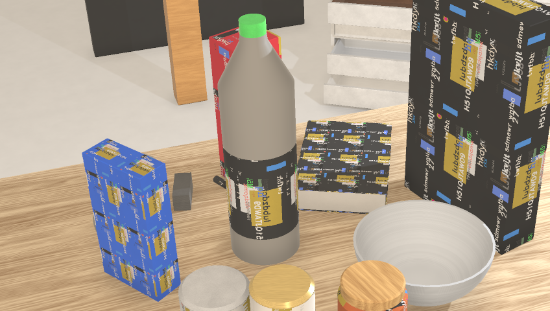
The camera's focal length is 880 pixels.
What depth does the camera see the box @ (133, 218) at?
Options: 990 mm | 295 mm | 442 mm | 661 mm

990 mm

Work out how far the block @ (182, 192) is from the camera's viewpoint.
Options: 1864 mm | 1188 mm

1188 mm

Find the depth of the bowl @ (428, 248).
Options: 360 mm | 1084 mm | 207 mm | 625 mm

1084 mm

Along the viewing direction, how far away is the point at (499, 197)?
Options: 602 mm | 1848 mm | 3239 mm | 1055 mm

1055 mm

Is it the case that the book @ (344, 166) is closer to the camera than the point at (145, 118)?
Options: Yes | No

Yes

